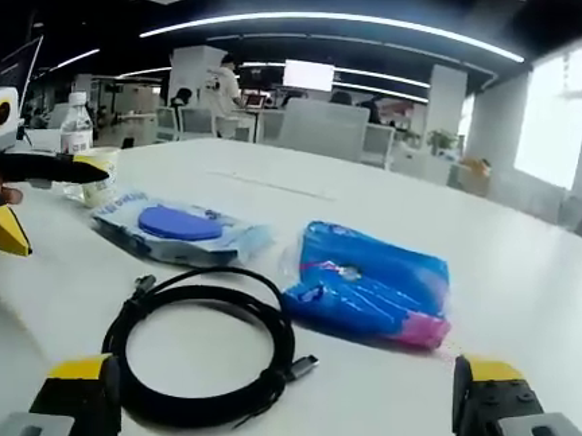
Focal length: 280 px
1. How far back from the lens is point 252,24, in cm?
433.3 centimeters.
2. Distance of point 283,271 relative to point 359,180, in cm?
53.0 centimeters.
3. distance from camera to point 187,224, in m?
0.312 meters.
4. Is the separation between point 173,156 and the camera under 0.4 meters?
No.
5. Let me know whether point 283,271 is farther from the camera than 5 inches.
Yes.
